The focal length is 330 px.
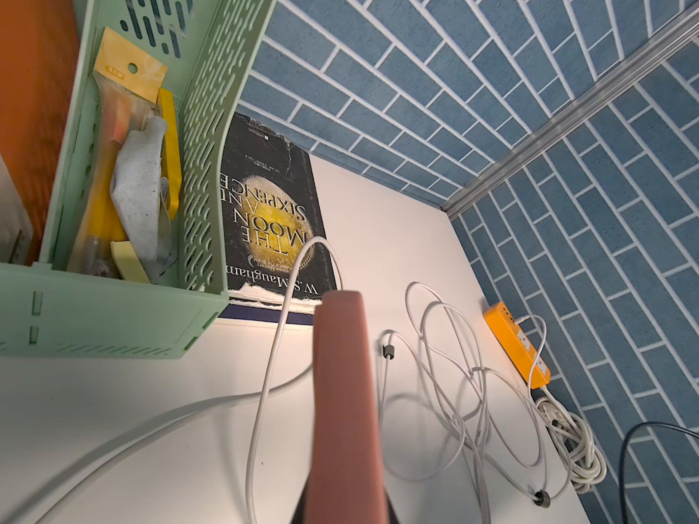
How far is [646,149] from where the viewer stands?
1.924 feet

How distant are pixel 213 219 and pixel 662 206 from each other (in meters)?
0.704

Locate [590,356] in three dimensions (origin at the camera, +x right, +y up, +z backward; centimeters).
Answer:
(44.6, -16.6, -61.2)

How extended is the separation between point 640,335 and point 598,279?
10.7 centimetres

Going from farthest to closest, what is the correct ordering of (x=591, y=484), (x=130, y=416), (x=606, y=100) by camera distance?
(x=606, y=100)
(x=591, y=484)
(x=130, y=416)

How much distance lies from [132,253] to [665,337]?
2.469ft

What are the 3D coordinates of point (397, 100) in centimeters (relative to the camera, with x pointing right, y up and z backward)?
(7.0, 22.3, -50.5)

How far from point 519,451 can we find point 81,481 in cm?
54.1

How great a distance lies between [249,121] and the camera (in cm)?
37.5

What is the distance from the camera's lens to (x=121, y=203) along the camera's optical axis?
9.05 inches

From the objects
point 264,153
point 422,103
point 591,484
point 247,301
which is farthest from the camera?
point 591,484

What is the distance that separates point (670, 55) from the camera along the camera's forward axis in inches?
22.60

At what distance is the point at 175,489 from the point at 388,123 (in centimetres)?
50.8

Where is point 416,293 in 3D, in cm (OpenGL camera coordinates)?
(10.2, -4.9, -50.9)

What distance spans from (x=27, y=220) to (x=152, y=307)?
93mm

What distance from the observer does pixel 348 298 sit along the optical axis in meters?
0.090

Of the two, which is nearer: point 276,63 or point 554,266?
point 276,63

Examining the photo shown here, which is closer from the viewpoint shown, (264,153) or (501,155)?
(264,153)

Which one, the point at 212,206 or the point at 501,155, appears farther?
the point at 501,155

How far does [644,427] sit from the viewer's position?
0.551 meters

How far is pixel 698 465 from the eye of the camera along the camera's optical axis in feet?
1.660

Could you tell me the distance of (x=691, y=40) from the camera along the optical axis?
1.833ft

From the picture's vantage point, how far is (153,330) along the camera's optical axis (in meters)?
0.194
